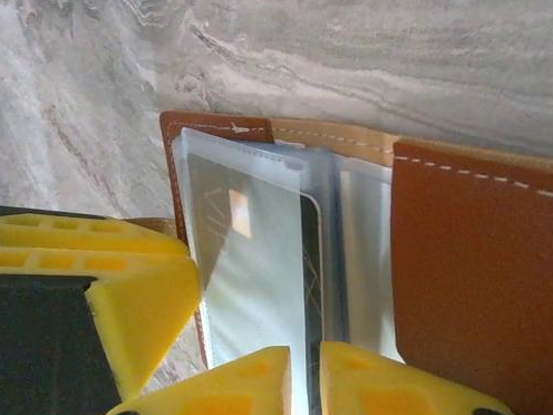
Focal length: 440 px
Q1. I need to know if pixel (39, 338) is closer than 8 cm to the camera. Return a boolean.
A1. False

